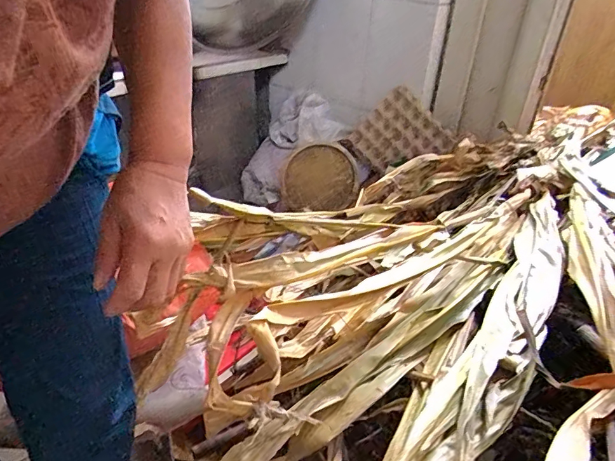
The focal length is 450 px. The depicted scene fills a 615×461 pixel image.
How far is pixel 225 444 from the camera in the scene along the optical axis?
0.876 m

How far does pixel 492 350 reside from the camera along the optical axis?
0.534 meters

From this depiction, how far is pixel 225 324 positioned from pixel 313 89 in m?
1.442

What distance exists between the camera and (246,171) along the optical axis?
189.1 cm

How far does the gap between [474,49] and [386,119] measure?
1.194 ft

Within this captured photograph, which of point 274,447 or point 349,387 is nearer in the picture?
point 274,447

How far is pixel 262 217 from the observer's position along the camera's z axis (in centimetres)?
62.3

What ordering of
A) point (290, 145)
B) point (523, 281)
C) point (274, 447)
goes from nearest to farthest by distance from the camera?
point (274, 447) < point (523, 281) < point (290, 145)

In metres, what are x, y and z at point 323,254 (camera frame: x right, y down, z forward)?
(0.021, 0.034, 0.616)

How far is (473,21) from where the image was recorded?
147.1cm

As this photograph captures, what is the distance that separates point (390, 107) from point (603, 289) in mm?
1221

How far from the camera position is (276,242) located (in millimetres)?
1475

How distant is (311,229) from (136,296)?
1.573 feet

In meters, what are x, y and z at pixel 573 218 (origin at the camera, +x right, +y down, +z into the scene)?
(0.469, -0.022, 0.789)

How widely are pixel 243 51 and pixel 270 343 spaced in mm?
1619

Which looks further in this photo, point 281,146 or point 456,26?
point 281,146

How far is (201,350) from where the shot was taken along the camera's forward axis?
0.834 meters

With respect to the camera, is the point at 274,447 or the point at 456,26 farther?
the point at 456,26

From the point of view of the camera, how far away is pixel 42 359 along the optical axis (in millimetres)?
531

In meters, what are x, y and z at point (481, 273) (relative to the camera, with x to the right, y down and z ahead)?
(0.293, 0.073, 0.754)

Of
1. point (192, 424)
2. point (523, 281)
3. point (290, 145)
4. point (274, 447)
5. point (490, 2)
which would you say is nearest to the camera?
point (274, 447)

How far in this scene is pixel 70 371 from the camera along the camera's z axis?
54.2cm

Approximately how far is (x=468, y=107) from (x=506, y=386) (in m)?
1.281
